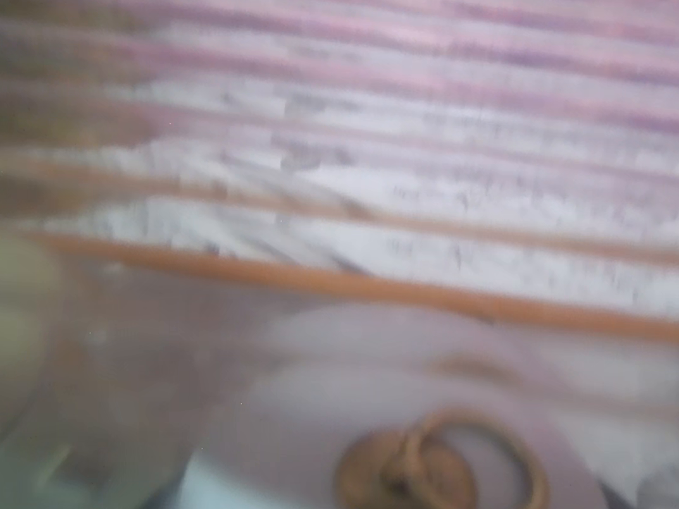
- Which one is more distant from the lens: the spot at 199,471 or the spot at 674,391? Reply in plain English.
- Probably the spot at 674,391.
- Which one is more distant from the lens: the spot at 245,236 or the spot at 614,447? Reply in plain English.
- Probably the spot at 245,236.
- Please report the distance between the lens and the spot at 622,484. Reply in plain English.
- Looks like 15.3 centimeters.
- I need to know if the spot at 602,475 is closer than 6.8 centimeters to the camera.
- no
